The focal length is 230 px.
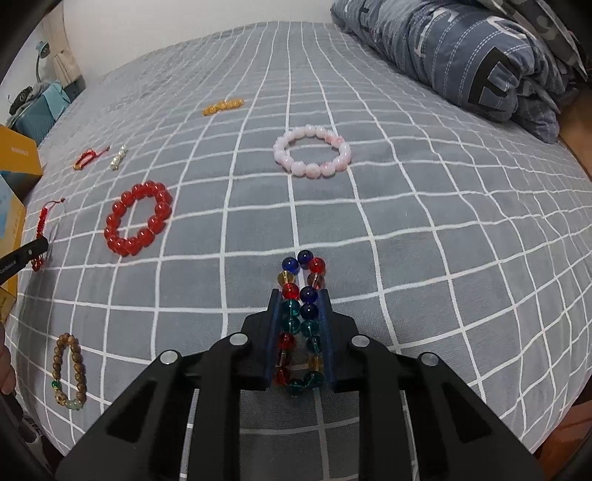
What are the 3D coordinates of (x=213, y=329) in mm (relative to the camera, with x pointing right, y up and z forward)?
(-52, -51, 119)

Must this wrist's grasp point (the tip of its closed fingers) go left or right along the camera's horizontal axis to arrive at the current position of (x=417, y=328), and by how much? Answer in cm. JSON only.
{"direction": "right", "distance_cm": 6.6}

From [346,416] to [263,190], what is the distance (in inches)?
6.36

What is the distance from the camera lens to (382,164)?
182 millimetres

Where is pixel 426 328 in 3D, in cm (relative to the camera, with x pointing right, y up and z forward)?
(7.3, -5.2, 11.3)

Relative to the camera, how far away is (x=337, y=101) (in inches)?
10.30

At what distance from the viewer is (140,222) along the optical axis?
0.161 metres

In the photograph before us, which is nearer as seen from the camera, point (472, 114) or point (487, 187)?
point (487, 187)

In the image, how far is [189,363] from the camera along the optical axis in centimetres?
6.1

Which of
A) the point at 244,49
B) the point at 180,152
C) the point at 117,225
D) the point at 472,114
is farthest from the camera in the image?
the point at 244,49

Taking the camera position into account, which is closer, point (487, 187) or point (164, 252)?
point (164, 252)

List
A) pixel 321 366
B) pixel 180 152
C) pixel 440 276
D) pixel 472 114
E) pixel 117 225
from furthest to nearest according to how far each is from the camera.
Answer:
1. pixel 472 114
2. pixel 180 152
3. pixel 117 225
4. pixel 440 276
5. pixel 321 366

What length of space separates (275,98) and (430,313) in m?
0.313

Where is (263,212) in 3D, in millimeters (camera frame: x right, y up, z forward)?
(-28, 21, 161)

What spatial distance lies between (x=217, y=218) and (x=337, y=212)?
8.8 centimetres

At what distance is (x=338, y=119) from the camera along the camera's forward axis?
227mm

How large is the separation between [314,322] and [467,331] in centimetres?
9.9

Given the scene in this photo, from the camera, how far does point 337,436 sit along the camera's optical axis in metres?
0.083

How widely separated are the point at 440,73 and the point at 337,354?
0.487 m

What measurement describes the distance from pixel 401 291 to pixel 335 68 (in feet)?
1.615

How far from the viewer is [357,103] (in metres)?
0.255

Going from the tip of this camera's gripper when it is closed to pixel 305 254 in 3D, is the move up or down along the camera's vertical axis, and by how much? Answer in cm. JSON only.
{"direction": "up", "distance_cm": 2.8}

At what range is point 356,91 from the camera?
0.949 ft

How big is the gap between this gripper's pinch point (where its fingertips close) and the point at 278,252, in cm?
3.7

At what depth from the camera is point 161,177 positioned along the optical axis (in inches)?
7.33

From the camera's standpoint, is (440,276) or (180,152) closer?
(440,276)

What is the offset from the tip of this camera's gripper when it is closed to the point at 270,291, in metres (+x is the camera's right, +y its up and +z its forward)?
(-0.020, 0.006, 0.004)
